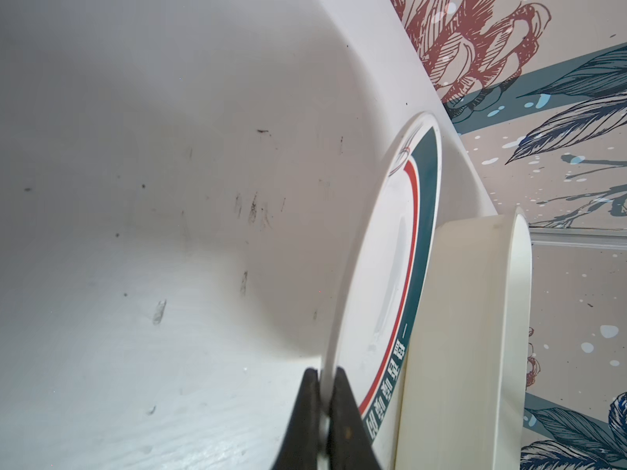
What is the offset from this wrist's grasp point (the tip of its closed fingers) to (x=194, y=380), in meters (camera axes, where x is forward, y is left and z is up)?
(0.029, 0.057, -0.013)

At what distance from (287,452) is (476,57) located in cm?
38.4

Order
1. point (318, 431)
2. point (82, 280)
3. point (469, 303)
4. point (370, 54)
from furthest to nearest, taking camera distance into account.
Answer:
point (469, 303) > point (370, 54) > point (82, 280) > point (318, 431)

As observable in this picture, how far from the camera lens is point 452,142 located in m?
0.38

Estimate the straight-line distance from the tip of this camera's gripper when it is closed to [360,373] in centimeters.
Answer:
7.1

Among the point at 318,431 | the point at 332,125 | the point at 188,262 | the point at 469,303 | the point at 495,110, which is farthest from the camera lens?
the point at 495,110

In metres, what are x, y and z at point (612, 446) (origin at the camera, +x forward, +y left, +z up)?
(0.603, -0.697, -0.461)

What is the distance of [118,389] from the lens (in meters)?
0.10

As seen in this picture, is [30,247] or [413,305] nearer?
[30,247]

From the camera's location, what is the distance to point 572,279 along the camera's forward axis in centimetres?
71.0

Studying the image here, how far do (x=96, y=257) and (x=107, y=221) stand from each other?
12 millimetres

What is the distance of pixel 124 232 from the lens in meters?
0.10

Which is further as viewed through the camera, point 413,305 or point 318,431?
point 413,305

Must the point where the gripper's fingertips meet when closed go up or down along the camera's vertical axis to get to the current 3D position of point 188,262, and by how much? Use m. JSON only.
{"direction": "up", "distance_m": 0.038}

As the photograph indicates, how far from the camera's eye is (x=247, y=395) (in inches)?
5.73

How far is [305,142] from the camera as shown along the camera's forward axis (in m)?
0.17

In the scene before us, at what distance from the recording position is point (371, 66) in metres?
0.22

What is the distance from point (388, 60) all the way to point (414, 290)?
19.3 cm

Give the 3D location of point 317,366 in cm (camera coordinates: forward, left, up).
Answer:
(18.6, -0.3, -8.5)

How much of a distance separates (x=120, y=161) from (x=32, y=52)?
0.115 feet

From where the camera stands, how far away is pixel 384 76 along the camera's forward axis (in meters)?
0.23

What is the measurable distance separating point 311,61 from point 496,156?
0.46 m

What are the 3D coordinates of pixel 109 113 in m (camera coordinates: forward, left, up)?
(0.097, 0.073, 0.041)

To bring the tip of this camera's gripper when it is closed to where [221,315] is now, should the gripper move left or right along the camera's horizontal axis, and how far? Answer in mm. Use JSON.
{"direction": "left", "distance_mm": 47}

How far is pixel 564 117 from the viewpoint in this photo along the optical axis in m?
0.36

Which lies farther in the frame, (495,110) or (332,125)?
(495,110)

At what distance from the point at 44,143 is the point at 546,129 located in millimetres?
548
